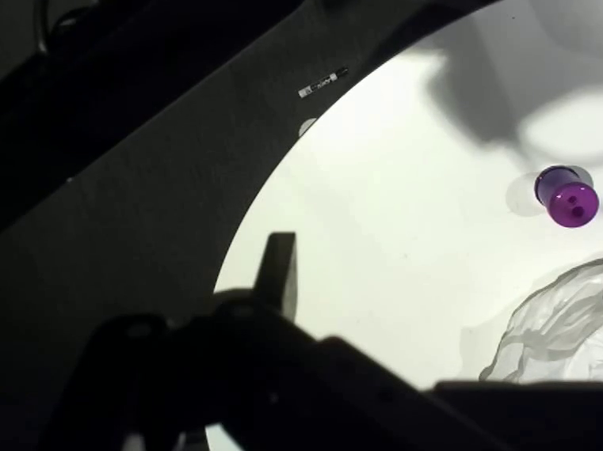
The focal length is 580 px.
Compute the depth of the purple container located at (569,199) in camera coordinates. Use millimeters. Looks like 521 mm.
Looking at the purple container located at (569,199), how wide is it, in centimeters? 4.4 cm, roughly.
